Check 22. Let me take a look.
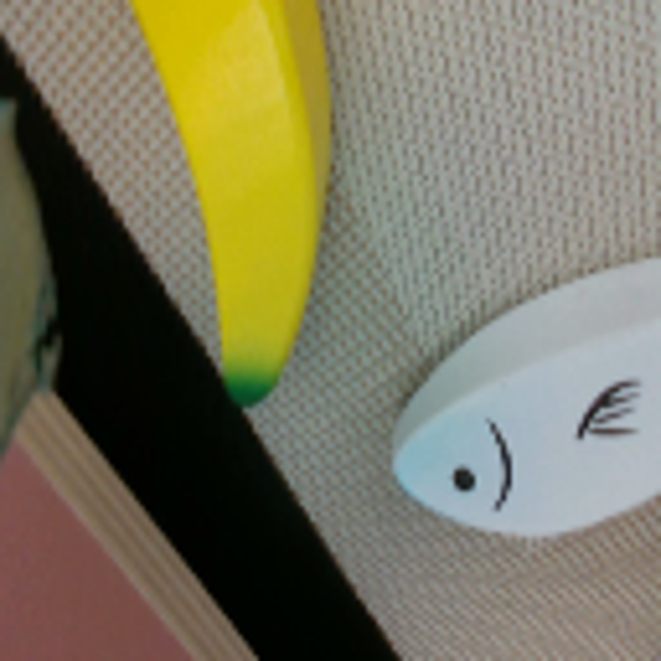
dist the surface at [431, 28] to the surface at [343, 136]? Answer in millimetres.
I get 21 mm.

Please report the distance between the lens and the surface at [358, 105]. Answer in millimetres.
Looks like 118 mm.

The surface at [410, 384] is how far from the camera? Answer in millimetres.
I'd say 144 mm.

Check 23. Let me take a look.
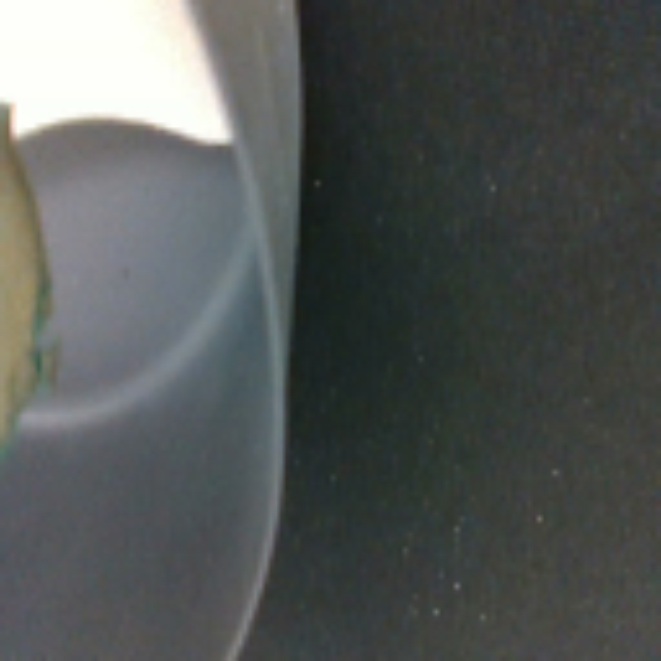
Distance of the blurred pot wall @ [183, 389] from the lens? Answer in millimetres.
120 mm, roughly.

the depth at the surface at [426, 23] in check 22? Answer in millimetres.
I'd estimate 113 mm.

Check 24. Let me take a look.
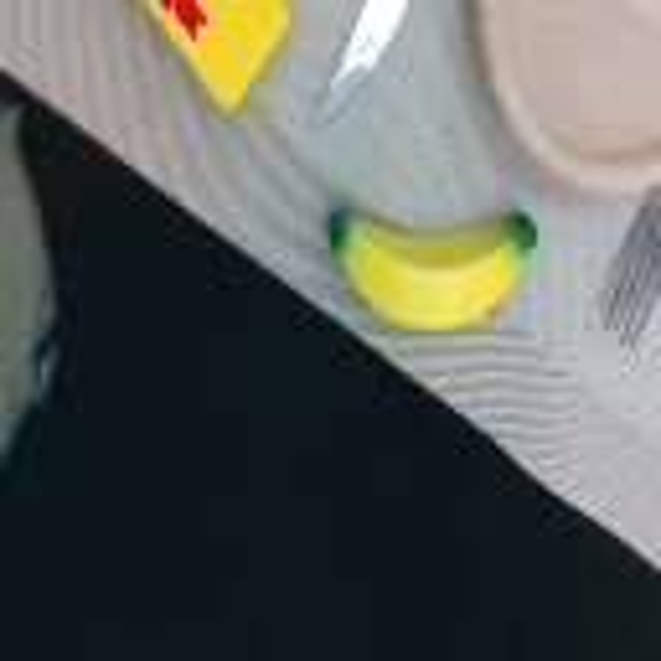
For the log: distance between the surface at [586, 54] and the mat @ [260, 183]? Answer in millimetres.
Around 141 mm.

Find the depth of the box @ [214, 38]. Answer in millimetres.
About 249 mm.

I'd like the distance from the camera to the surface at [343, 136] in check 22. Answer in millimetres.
Somewhere near 121 mm.

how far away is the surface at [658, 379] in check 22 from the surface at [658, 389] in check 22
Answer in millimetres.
Best guess: 2 mm.

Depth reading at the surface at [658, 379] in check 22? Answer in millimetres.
I'd say 125 mm.

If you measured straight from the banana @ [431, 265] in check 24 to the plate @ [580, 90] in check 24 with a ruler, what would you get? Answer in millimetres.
About 81 mm.

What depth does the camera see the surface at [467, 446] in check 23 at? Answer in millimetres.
136 mm from the camera.

